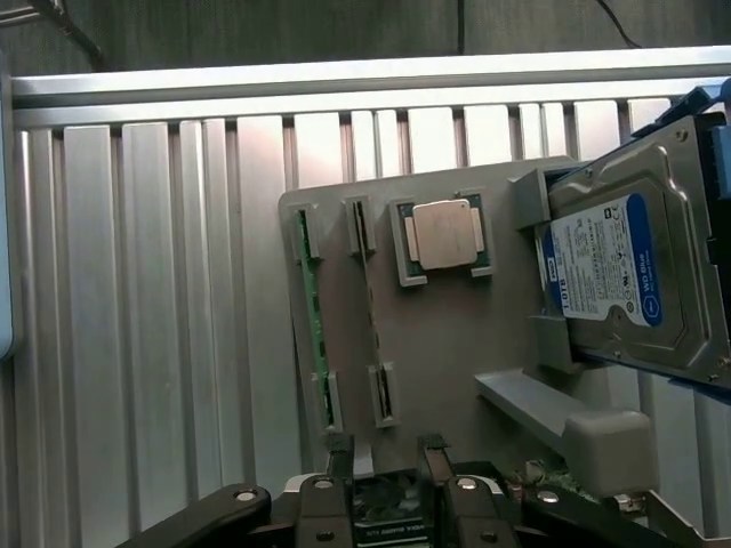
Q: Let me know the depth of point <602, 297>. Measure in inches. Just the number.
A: 9.0
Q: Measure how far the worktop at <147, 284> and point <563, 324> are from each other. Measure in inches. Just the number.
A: 10.7
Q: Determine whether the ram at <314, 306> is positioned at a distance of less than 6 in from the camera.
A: no
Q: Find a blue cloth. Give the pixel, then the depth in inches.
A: blue cloth not found
